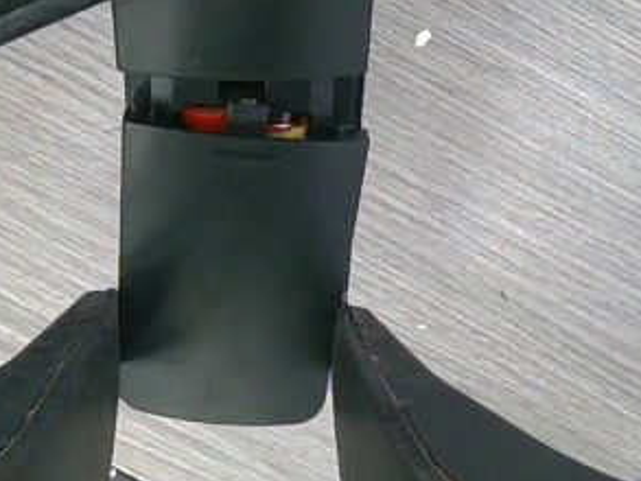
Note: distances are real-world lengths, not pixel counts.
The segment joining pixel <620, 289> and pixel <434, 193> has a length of seven centimetres.
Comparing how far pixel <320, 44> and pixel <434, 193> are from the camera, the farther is pixel <434, 193>.
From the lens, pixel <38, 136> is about twenty-eight centimetres away.
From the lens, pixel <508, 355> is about thirty centimetres away.
